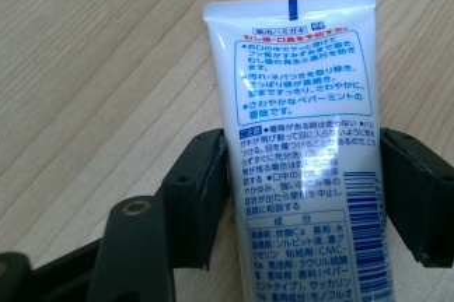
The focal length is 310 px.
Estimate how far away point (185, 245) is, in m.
0.068
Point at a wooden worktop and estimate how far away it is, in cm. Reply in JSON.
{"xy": [77, 72], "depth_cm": 11.5}
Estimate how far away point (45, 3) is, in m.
0.118
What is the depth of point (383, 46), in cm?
11.5
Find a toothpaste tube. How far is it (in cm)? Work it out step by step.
Pixel: (301, 140)
Edge pixels: (229, 155), (380, 146)
Apparent span = sqrt((380 - 229)^2 + (155 - 146)^2) = 151 px
True span ≈ 4.0 cm
Depth = focal length * true span / apparent span = 310 * 4.0 / 151 = 8.2 cm
